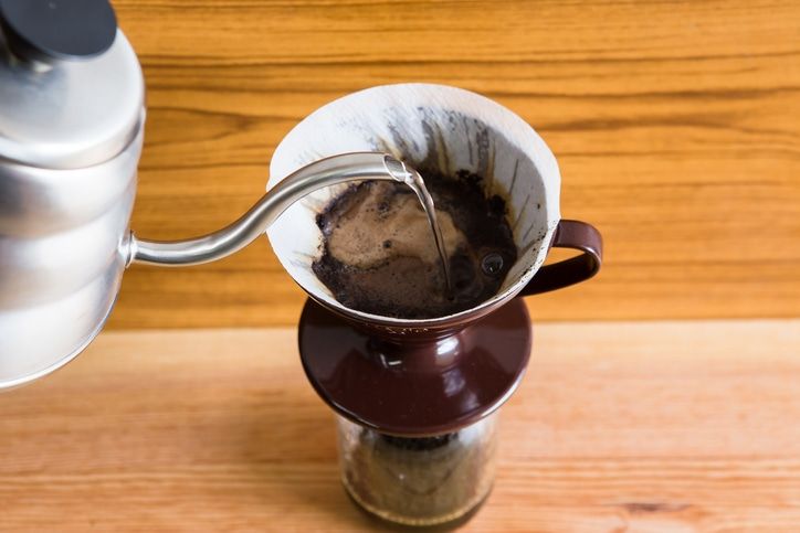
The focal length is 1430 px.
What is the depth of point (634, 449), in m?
0.732
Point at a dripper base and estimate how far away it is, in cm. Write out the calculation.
Location: (416, 370)
Edges: (307, 372), (526, 365)
Apparent size = √((526 - 307)² + (372 - 365)²) = 219 px
Actual size ≈ 9.8 cm
Depth = focal length · actual size / apparent size = 1430 · 9.8 / 219 = 64.0 cm
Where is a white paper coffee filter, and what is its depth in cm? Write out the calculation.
Location: (422, 146)
Edges: (270, 170), (557, 166)
Apparent size = √((557 - 270)² + (170 - 166)²) = 287 px
Actual size ≈ 12.3 cm
Depth = focal length · actual size / apparent size = 1430 · 12.3 / 287 = 61.3 cm
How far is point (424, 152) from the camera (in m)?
0.624
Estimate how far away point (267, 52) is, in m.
0.664
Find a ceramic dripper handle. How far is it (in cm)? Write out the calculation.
Location: (571, 265)
Edges: (528, 295), (596, 228)
Apparent size = √((596 - 528)² + (295 - 228)²) = 95 px
Actual size ≈ 4.0 cm
Depth = focal length · actual size / apparent size = 1430 · 4.0 / 95 = 60.2 cm
